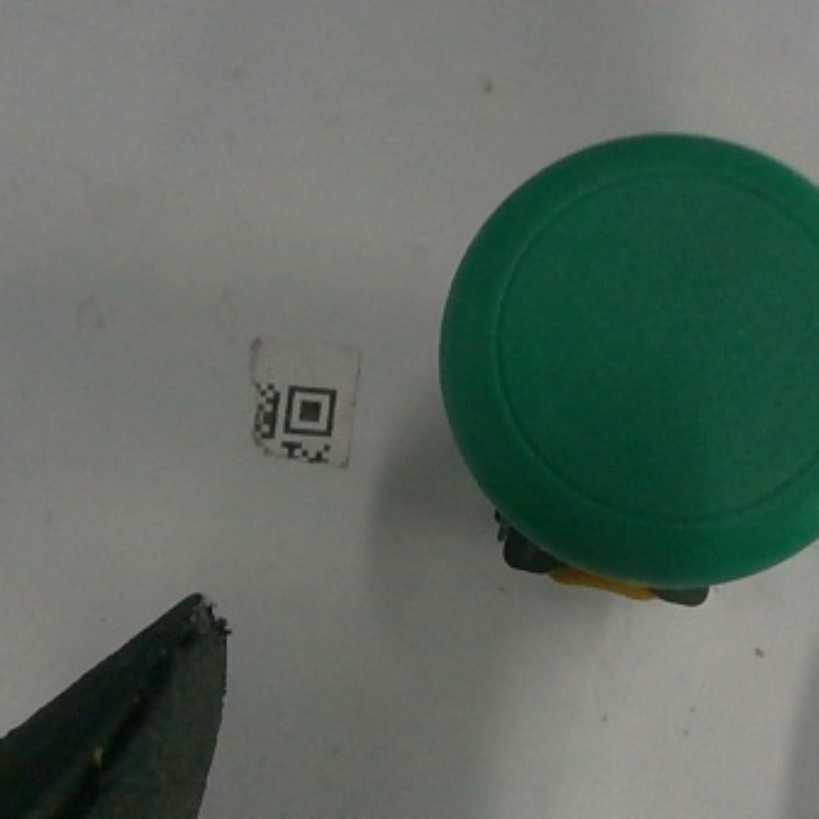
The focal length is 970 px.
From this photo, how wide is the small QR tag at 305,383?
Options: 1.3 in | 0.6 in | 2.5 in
0.6 in

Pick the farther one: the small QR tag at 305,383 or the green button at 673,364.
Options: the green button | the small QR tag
the small QR tag

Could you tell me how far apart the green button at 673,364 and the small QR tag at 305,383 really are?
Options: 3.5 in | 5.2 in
3.5 in

